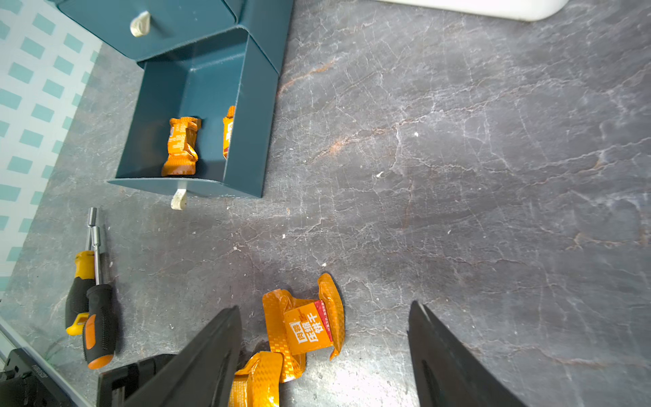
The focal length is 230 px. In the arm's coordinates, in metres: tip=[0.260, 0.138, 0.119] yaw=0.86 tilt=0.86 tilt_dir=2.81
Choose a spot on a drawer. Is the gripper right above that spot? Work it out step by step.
Drawer: pixel (184, 20)
Going straight down, the gripper lands at: (372, 302)
Gap right in the picture ~ -0.156 m
Gap up in the picture ~ 0.250 m
Picture right, in the arm's axes = (cos(yaw), sin(yaw)) = (cos(0.86), sin(0.86)) = (0.652, 0.758)
Picture up, in the arm's axes = (-sin(yaw), cos(yaw)) = (-0.758, 0.652)
Move = gap right * picture right + gap up * picture up = -0.156 * (0.652, 0.758) + 0.250 * (-0.758, 0.652) = (-0.291, 0.045) m
New position = tip + move = (0.260, 0.138) + (-0.291, 0.045) = (-0.031, 0.183) m
Length of the move = sqrt((-0.291)**2 + 0.045**2) = 0.294 m
Lined up (within 0.02 m)? 0.294 >= 0.02, so no
